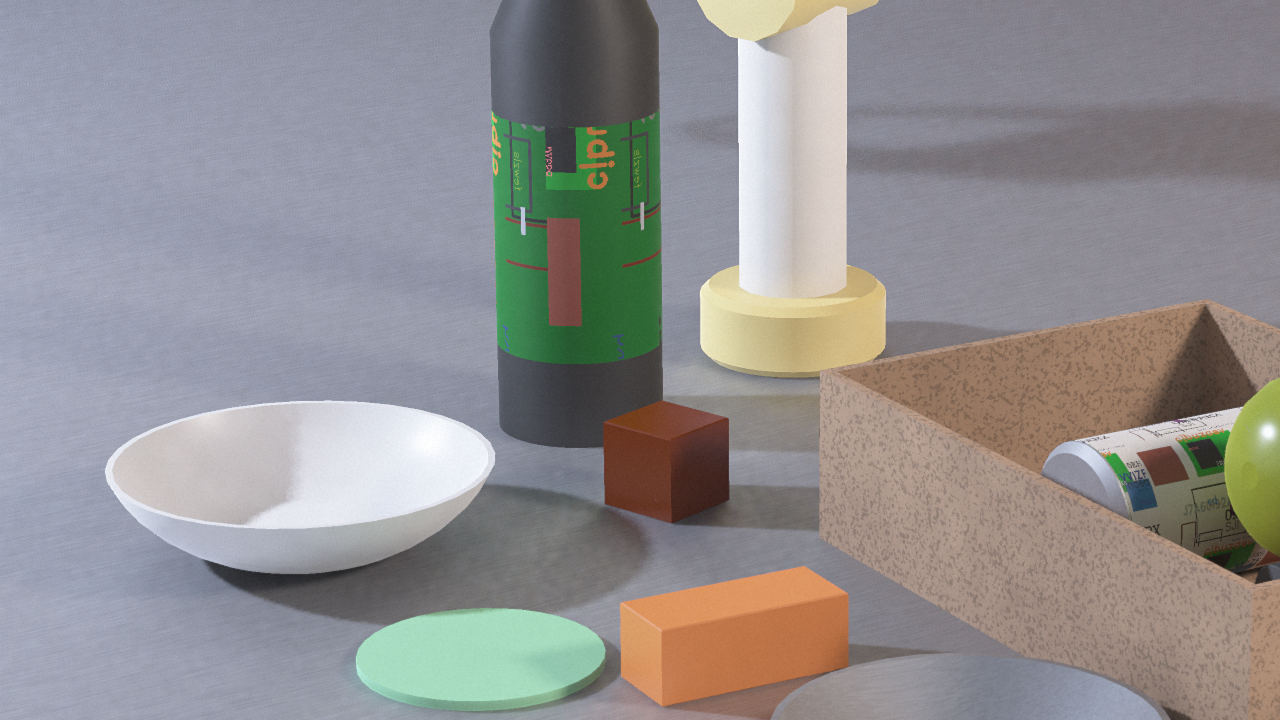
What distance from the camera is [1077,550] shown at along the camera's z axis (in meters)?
1.55

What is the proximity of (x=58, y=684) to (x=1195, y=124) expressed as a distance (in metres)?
1.01

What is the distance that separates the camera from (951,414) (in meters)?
1.73

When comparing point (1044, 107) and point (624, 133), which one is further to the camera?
point (1044, 107)

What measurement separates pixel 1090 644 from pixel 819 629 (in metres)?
0.10

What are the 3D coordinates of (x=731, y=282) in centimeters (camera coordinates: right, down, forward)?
(4.4, -3.8, 196.4)

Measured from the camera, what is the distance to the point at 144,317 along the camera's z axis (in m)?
2.04

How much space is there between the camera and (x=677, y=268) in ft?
6.93

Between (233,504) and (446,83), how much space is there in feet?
2.57

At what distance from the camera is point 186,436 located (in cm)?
176.7

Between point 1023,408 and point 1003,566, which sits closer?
point 1003,566

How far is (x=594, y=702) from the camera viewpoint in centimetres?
155.3

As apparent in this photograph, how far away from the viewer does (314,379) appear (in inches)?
76.41

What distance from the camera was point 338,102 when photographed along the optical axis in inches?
96.87

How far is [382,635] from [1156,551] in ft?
1.04

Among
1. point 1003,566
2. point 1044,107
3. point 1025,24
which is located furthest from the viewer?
point 1025,24

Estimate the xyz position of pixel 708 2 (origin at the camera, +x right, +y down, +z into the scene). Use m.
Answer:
(0.032, -0.168, 1.906)

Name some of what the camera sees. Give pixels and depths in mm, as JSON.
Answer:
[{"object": "coaster", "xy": [480, 659], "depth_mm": 1586}]
